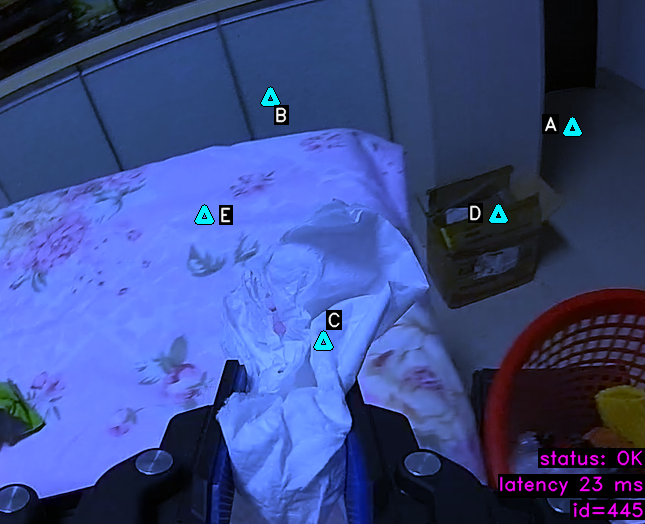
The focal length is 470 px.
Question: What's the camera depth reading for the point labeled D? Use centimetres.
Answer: 100.5 cm

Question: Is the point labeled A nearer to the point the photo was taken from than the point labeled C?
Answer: No

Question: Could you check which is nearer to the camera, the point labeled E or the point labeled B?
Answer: The point labeled E

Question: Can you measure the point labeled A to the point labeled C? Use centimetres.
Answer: 199.4 cm

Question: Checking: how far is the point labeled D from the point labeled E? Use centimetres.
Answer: 78.7 cm

